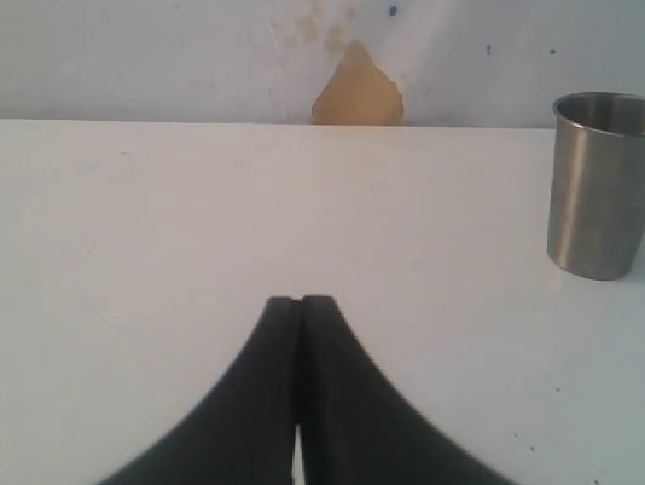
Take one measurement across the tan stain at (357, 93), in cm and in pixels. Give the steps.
Physical size ≈ 9.7 cm
Opposite edges: (357, 41), (357, 123)
Apparent size = 123 - 41 = 82 px
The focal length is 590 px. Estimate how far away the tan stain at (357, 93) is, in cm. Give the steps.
Depth = focal length × physical size / apparent size = 590 × 9.7 / 82 = 69.8 cm
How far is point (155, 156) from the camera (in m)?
0.636
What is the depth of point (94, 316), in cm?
40.6
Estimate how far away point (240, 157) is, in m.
0.632
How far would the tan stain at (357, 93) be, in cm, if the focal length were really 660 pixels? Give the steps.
Depth = focal length × physical size / apparent size = 660 × 9.7 / 82 = 78.1 cm
